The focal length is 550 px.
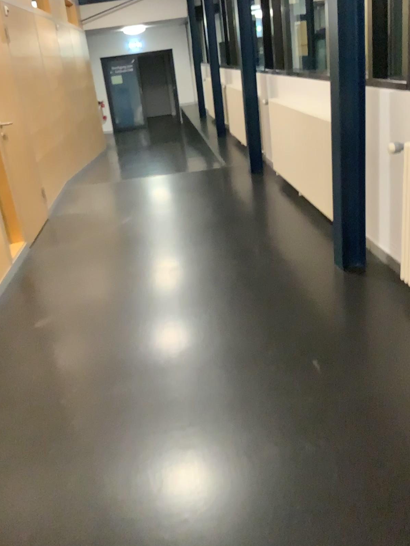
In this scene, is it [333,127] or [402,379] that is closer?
[402,379]

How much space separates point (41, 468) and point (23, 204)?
118 inches

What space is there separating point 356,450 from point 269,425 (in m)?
0.35

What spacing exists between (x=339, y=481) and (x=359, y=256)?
6.03ft

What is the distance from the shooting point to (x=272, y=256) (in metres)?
3.87

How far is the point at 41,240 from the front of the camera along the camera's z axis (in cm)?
484

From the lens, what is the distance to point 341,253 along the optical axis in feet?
11.3

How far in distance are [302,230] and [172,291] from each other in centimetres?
139

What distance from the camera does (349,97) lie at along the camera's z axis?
3.08 m

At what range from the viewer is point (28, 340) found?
3114mm

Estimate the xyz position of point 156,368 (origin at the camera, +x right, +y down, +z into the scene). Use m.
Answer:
(-0.23, 0.46, 2.66)

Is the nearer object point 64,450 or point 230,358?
point 64,450

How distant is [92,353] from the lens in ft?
9.46

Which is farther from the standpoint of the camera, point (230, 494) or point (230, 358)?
point (230, 358)

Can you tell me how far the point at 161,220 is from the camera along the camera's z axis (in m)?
4.96

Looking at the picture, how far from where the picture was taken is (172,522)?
178 cm

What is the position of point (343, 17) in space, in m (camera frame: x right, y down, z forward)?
(0.76, -1.40, 3.00)

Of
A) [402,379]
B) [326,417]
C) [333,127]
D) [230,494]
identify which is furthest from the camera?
[333,127]

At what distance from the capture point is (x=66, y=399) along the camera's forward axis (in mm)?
2508

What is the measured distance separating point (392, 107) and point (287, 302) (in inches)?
48.9

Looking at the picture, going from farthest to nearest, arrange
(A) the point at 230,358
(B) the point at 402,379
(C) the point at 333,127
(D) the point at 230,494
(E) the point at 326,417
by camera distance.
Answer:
(C) the point at 333,127, (A) the point at 230,358, (B) the point at 402,379, (E) the point at 326,417, (D) the point at 230,494

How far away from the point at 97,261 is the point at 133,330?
1258 mm

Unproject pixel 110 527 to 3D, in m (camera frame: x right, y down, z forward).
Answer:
(-0.31, 0.82, 1.79)
